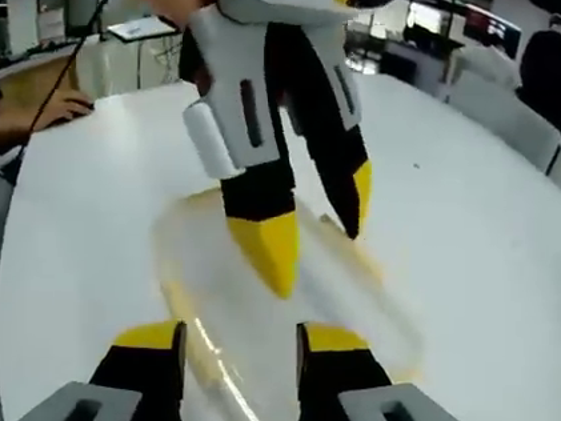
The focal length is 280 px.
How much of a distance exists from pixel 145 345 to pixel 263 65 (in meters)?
0.11

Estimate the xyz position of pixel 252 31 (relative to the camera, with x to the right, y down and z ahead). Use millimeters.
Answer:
(-9, -70, 95)

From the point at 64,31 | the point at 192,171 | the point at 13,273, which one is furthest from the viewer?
the point at 64,31

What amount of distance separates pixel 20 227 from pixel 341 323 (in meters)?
0.35

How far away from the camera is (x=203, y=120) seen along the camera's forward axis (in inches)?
3.87

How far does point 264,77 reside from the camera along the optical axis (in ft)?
0.34

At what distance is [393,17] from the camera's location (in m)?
4.27

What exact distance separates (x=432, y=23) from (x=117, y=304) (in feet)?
19.99

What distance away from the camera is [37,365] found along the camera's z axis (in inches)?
5.08

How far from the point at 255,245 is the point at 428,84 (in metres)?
4.84

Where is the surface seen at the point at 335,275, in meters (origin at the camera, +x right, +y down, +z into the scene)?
(0.050, 0.058, 0.249)

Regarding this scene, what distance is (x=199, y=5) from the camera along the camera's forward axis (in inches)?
3.33

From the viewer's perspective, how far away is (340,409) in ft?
0.18

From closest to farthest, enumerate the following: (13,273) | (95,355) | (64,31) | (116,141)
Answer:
1. (95,355)
2. (13,273)
3. (116,141)
4. (64,31)

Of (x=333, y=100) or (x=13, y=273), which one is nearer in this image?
(x=333, y=100)

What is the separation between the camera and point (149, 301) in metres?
0.20

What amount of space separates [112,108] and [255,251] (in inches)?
20.47

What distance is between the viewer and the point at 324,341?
0.10 m

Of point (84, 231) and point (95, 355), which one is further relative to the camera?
point (84, 231)

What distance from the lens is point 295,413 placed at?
0.506 ft

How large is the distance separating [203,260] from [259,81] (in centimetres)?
17.6

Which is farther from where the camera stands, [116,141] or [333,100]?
[116,141]

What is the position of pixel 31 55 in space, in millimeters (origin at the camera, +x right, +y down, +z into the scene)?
(-1331, -865, 905)
